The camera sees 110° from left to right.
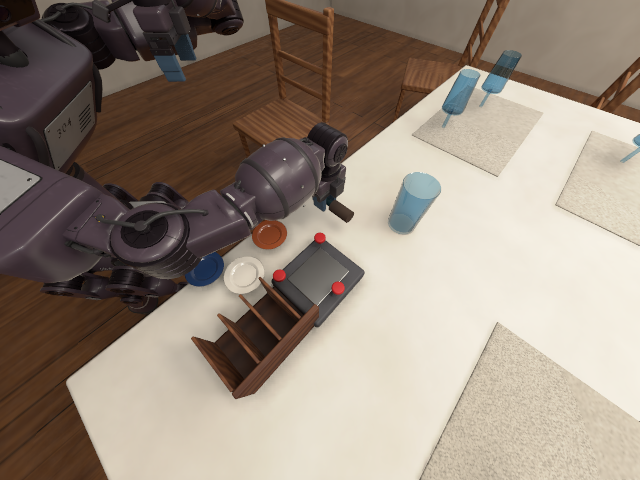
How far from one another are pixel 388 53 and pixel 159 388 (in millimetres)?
3930

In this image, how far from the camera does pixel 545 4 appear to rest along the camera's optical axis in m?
2.312

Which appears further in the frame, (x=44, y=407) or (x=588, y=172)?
(x=44, y=407)

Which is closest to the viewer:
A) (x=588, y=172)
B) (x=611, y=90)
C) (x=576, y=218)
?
(x=576, y=218)

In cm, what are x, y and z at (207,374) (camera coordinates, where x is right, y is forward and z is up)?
(-23.8, 47.9, -28.5)

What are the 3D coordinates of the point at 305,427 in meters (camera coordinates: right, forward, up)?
(-0.028, 0.435, -0.361)

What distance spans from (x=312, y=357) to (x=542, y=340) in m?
0.525

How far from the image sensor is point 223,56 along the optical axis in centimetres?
291.2

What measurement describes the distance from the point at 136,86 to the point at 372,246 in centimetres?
337.0

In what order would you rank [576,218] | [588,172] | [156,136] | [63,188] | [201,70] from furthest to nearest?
1. [201,70]
2. [156,136]
3. [588,172]
4. [576,218]
5. [63,188]

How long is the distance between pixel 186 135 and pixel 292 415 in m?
2.403

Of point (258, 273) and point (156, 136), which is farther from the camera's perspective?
point (156, 136)

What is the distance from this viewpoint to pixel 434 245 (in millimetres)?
641

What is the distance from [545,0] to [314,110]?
2596 mm

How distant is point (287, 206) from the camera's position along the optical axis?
15.09 inches

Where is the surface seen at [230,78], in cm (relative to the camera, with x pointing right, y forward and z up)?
(-103.7, 262.3, 187.2)

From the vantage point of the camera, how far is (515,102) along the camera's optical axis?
1.021 meters

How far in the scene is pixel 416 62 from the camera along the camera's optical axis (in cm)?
187.0

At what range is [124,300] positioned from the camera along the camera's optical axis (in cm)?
99.8

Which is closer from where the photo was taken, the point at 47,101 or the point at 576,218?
the point at 47,101

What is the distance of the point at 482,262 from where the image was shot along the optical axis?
0.615m

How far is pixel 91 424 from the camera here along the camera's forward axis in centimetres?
43.6

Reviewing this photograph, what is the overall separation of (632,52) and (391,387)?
389.7 centimetres
